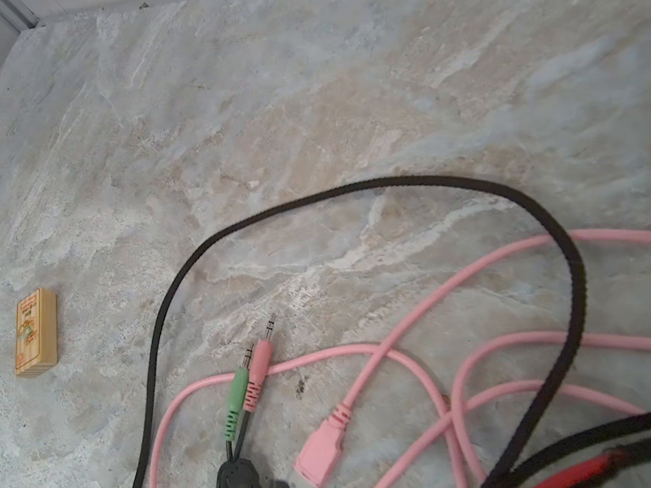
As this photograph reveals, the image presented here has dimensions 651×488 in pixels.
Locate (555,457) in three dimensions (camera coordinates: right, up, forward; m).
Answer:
(0.083, -0.074, 0.153)

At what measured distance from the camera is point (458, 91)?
23.6cm

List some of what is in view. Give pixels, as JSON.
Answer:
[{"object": "black cable", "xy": [371, 188]}, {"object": "pink cable", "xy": [380, 353]}]

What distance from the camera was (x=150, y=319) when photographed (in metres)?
0.241

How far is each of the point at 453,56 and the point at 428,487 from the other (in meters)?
0.212

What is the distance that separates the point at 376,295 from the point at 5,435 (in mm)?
284

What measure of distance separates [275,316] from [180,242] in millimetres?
95

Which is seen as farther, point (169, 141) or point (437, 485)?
point (169, 141)

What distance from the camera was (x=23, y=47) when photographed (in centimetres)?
49.7

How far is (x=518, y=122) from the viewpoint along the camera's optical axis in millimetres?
218

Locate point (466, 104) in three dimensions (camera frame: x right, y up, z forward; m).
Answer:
(0.071, 0.067, 0.231)

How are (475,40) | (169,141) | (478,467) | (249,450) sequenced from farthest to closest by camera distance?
1. (169,141)
2. (475,40)
3. (249,450)
4. (478,467)

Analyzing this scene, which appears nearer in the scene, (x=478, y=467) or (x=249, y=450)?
(x=478, y=467)

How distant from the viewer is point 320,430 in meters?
0.175

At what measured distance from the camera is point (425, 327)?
0.188 meters

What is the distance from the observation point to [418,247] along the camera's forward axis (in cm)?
20.5

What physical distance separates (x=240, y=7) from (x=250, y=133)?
13.4 centimetres

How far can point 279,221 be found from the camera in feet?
0.785
